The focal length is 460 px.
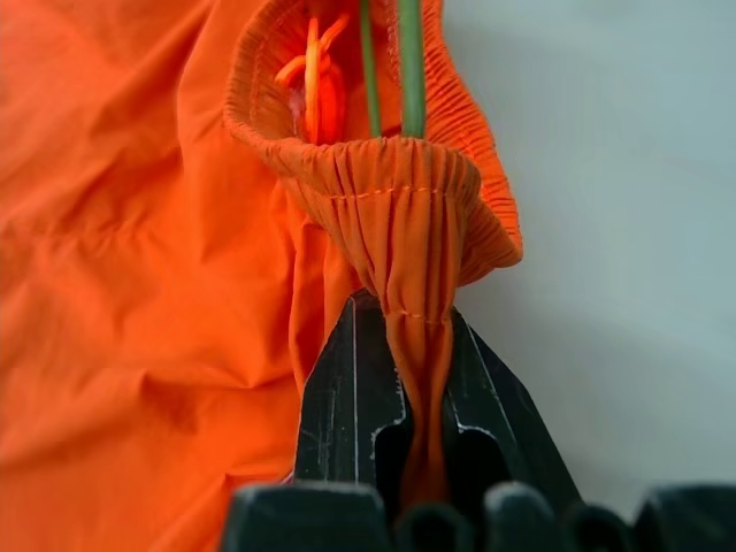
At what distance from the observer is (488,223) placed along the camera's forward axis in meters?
0.08

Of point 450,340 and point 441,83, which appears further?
point 441,83

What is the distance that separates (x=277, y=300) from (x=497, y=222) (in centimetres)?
5.9

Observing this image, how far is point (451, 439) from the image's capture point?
0.203 ft

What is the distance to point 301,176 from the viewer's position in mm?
78

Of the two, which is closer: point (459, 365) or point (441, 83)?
point (459, 365)

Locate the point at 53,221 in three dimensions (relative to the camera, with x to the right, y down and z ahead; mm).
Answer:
(-108, -19, 155)

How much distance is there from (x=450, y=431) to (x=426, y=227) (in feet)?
0.10

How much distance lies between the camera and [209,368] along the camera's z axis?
11.6 cm

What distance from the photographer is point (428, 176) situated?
66 mm

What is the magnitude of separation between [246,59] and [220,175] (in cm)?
3.5

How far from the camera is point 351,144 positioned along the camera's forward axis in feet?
0.23

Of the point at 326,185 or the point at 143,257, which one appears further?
the point at 143,257

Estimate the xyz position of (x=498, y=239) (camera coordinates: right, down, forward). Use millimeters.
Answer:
(25, -7, 86)

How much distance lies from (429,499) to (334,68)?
12.7 centimetres

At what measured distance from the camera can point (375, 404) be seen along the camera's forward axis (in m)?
0.06

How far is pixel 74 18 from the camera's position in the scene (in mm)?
190
